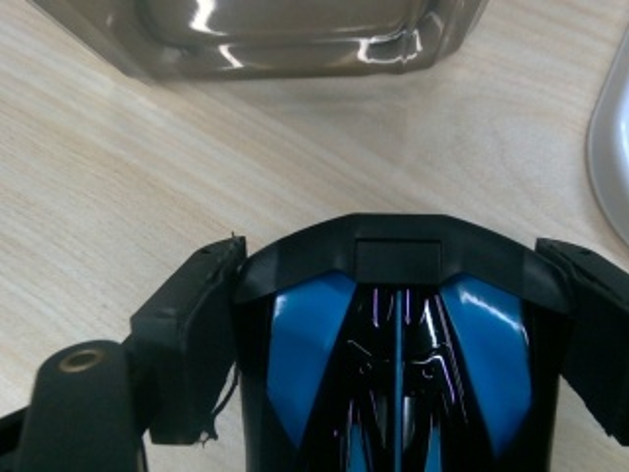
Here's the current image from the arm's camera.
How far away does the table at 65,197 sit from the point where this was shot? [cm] I'd estimate 14.4 centimetres.
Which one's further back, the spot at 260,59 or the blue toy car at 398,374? The spot at 260,59 is deeper.
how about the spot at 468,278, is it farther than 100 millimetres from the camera No
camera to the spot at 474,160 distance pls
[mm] 130 millimetres.
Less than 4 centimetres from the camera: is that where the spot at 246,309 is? No
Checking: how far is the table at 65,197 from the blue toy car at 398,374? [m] Around 0.124 metres, point to point.
